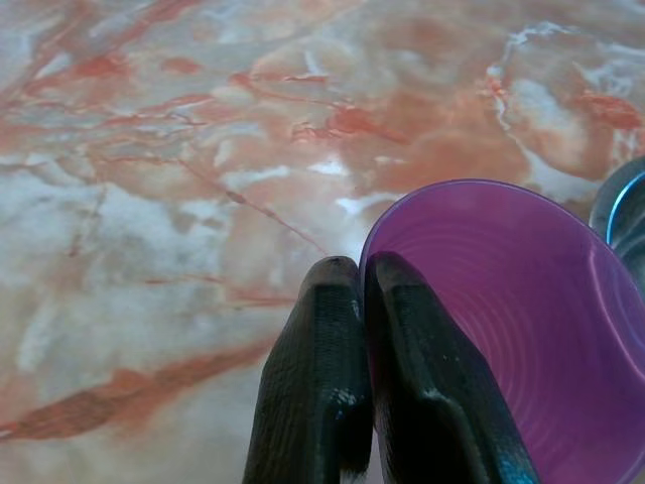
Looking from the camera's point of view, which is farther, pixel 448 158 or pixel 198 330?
pixel 448 158

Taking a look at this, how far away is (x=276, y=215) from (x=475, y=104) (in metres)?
0.161

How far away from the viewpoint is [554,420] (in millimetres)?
115

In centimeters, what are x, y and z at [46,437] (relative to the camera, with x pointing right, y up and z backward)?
(-10.5, -7.3, -15.5)

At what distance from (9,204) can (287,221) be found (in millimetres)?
148

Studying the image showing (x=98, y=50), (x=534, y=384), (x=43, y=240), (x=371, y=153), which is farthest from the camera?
(x=98, y=50)

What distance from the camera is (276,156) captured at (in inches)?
9.40

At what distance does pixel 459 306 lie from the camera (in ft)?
0.466

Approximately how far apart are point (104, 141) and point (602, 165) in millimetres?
301

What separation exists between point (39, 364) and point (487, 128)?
0.271 m

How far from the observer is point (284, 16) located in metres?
0.325

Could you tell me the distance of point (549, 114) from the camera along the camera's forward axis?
0.890ft

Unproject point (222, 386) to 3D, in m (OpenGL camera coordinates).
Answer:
(-0.042, -0.058, -0.166)

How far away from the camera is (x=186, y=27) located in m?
0.313

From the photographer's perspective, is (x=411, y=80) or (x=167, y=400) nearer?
(x=167, y=400)

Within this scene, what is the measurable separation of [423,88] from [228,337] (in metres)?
0.212

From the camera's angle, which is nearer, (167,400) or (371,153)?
(167,400)

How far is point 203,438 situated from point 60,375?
0.216ft

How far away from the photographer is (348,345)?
63mm

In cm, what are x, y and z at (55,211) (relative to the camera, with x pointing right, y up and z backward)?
(-14.1, 1.7, -21.2)

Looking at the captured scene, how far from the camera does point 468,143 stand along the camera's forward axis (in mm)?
251

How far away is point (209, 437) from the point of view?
0.156 metres

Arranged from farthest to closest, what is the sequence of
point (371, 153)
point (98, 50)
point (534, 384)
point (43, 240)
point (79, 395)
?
point (98, 50) → point (371, 153) → point (43, 240) → point (79, 395) → point (534, 384)
